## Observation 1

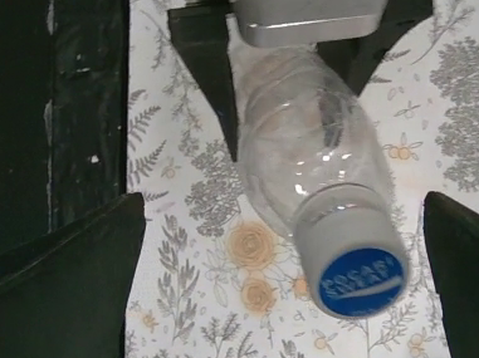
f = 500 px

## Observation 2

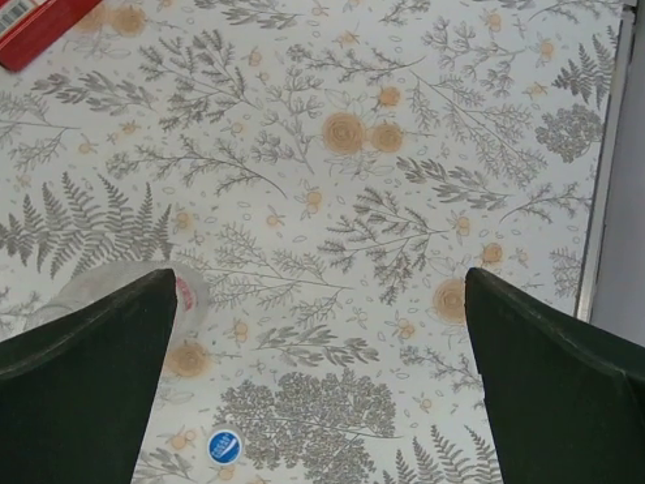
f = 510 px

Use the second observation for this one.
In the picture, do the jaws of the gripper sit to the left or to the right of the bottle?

right

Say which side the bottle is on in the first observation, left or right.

right

